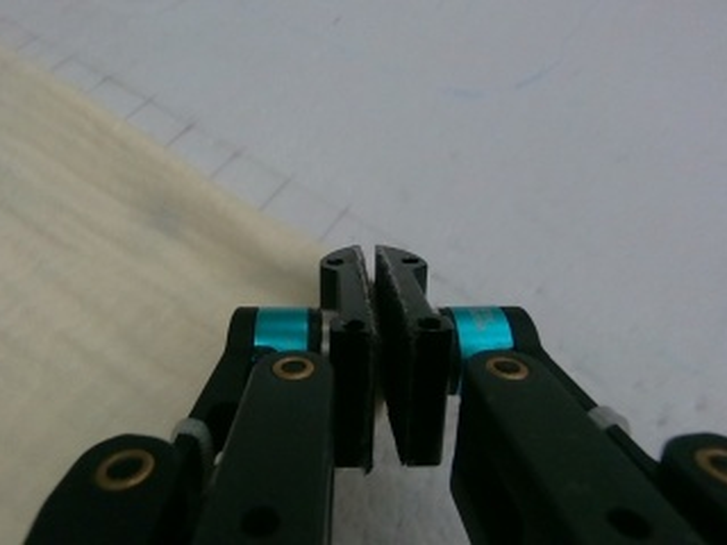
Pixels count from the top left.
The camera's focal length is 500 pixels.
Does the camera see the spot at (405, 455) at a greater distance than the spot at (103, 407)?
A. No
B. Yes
A.
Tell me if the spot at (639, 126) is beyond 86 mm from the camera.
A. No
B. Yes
B.
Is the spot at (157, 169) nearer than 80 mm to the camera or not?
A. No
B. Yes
A.
